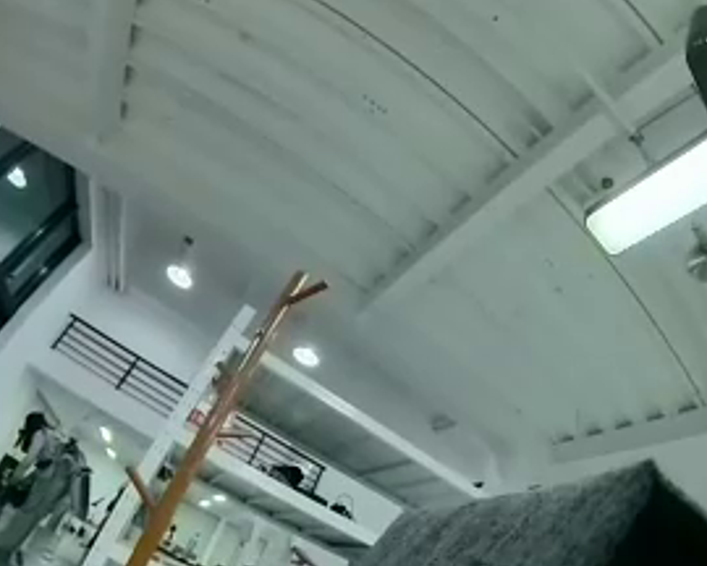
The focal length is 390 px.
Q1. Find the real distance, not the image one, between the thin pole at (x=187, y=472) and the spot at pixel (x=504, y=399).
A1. 2.62 m

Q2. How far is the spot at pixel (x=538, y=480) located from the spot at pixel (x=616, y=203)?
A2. 2.21 m

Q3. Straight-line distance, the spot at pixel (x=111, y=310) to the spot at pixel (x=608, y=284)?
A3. 7.34 m

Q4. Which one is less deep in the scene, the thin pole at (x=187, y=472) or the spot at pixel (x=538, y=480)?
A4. the thin pole at (x=187, y=472)

